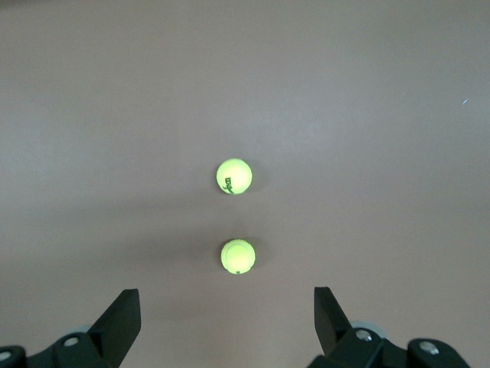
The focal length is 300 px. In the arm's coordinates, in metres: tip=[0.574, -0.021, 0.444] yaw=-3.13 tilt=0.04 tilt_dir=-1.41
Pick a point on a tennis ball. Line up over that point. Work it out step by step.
Tennis ball: at (233, 175)
Where the gripper would land: (240, 198)
Error right in the image ≈ -0.011 m
Error up in the image ≈ 0.048 m
Image right, in the arm's axes = (cos(yaw), sin(yaw)) = (cos(-3.13), sin(-3.13)) = (-1.000, -0.012)
Image up, in the arm's axes = (-sin(yaw), cos(yaw)) = (0.012, -1.000)
Move = error right × image right + error up × image up = -0.011 × (-1.000, -0.012) + 0.048 × (0.012, -1.000) = (0.012, -0.048) m
New position = tip + move = (0.574, -0.021) + (0.012, -0.048) = (0.586, -0.069) m
Distance to move = √(0.012² + (-0.048)²) = 0.049 m
Already lined up (within 0.02 m)? 0.049 ≥ 0.02, so no
